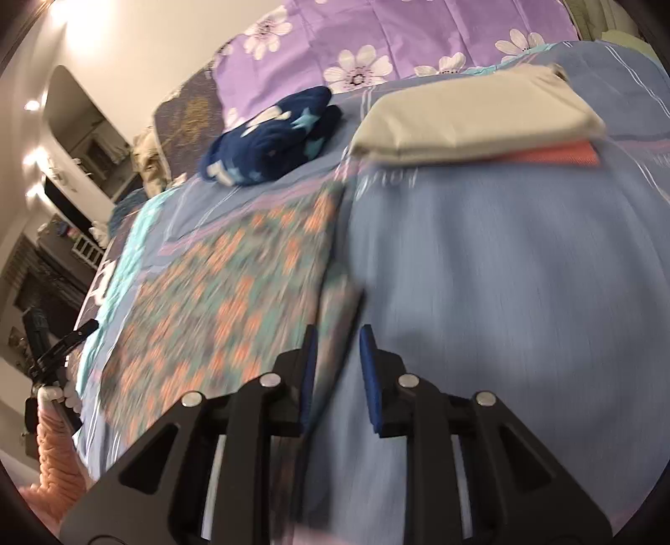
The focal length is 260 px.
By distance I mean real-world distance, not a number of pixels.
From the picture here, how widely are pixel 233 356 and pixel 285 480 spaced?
10.9cm

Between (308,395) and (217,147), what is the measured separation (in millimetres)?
596

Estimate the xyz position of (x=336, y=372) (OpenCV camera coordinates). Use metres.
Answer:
(0.001, 0.065, 0.148)

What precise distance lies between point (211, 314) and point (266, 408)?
0.198 meters

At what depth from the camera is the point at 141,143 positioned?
113.8cm

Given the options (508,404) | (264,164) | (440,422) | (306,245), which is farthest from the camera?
(264,164)

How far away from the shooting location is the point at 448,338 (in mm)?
129

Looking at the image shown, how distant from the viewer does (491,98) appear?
15.7 cm

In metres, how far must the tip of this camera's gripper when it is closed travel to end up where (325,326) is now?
0.027

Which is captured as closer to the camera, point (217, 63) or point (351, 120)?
point (351, 120)

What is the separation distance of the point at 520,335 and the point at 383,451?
95 mm

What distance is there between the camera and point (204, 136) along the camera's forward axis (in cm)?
101.4

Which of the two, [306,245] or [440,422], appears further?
[306,245]

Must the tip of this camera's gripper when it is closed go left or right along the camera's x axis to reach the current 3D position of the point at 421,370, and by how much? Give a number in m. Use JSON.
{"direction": "right", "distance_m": 0.046}

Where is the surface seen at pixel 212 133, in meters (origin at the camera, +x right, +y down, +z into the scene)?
(-0.580, -0.626, 0.996)

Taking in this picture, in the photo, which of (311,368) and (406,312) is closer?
(311,368)

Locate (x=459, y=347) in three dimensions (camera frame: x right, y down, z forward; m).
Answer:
(0.068, 0.044, 0.123)

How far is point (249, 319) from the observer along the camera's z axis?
0.677 feet

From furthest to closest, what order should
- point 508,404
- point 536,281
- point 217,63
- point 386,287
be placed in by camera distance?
point 217,63 → point 386,287 → point 536,281 → point 508,404

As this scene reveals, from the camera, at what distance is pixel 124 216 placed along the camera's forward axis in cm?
102.3

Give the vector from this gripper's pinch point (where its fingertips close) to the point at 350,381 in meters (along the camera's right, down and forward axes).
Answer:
(0.009, 0.033, 0.015)

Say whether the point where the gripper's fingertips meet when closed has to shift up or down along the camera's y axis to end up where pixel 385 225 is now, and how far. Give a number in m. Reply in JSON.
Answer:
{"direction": "up", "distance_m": 0.069}

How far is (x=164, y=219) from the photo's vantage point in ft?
2.209

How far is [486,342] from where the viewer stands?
115 millimetres

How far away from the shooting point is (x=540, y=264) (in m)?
0.117

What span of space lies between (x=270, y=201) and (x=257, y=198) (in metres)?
0.038

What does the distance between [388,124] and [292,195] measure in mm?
137
